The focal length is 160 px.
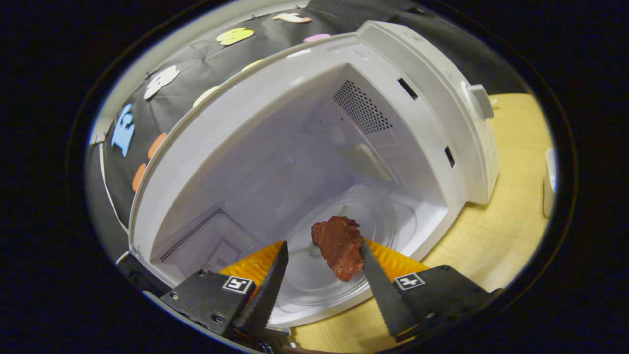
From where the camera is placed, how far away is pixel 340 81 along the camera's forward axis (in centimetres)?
10.5

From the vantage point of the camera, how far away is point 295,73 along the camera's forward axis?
7.2cm

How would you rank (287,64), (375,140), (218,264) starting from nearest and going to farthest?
(287,64) < (375,140) < (218,264)

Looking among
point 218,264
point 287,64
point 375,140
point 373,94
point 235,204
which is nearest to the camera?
point 287,64

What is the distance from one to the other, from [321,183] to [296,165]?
0.069 meters

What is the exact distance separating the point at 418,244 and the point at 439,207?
2.00 inches

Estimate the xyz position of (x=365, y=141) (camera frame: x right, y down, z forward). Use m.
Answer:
(0.056, -0.051, 0.164)

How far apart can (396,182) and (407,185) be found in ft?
0.061

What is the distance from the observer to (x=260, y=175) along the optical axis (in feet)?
1.020

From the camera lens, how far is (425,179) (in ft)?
0.402

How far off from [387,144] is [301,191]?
23.3 cm

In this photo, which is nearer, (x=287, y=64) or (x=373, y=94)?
(x=287, y=64)

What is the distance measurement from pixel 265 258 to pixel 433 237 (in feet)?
0.517

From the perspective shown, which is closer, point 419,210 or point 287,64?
point 287,64

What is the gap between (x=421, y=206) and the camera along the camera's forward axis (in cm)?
15.2

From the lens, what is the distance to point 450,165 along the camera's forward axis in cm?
10.8

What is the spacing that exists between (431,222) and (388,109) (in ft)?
0.423

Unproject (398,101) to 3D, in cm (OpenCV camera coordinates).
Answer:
(6.1, -6.7, 8.9)

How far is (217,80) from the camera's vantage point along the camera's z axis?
451mm

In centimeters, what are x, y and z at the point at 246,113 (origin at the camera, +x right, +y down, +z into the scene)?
(-3.7, -4.1, 7.1)

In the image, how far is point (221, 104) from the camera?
2.61 inches

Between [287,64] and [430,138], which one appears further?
[430,138]

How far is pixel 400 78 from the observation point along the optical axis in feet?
0.279
